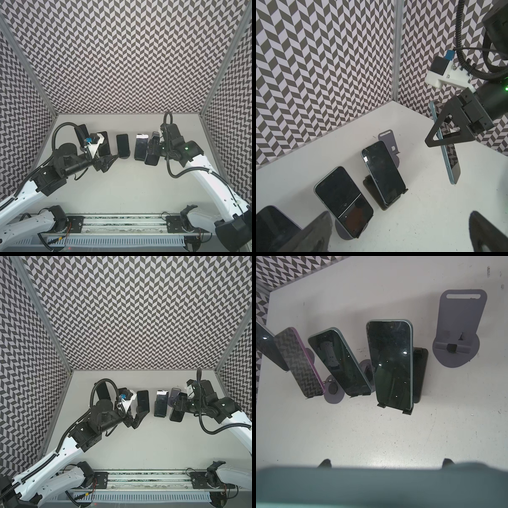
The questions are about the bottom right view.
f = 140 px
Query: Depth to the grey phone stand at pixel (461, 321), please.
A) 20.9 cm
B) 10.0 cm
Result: A)
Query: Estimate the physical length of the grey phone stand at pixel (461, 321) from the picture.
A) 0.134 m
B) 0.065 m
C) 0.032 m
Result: A)
